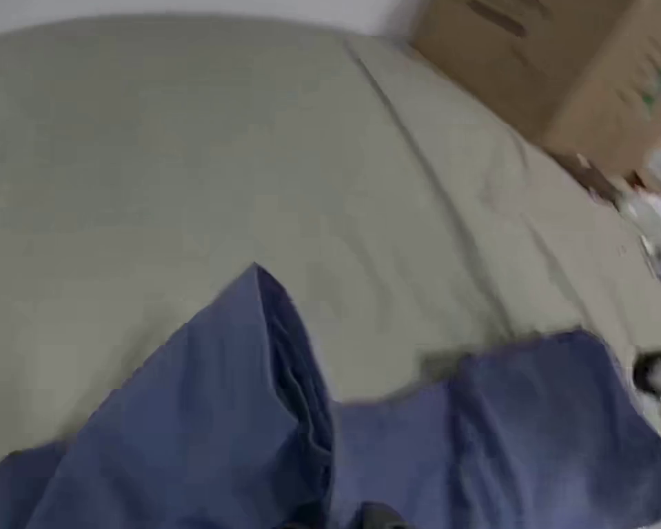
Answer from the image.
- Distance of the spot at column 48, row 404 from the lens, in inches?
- 6.6 in
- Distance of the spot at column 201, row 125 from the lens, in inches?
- 16.0 in
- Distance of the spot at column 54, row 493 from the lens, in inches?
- 5.0 in
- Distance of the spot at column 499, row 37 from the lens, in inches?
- 31.7 in
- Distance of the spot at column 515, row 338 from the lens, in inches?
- 12.0 in
